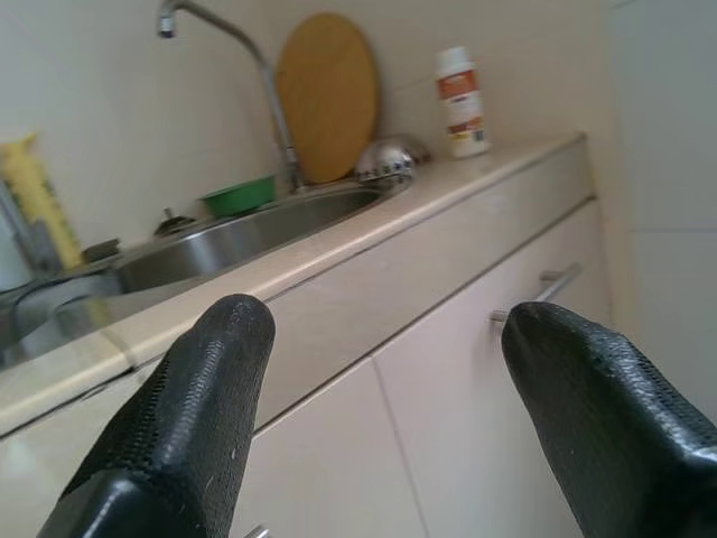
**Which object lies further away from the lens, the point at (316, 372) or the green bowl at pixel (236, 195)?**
green bowl at pixel (236, 195)

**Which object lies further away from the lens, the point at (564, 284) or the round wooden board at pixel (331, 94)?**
round wooden board at pixel (331, 94)

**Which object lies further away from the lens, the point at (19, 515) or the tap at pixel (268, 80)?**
tap at pixel (268, 80)

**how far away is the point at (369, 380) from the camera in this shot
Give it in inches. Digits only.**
13

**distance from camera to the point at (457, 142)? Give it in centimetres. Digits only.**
61

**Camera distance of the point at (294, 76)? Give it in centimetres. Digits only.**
87

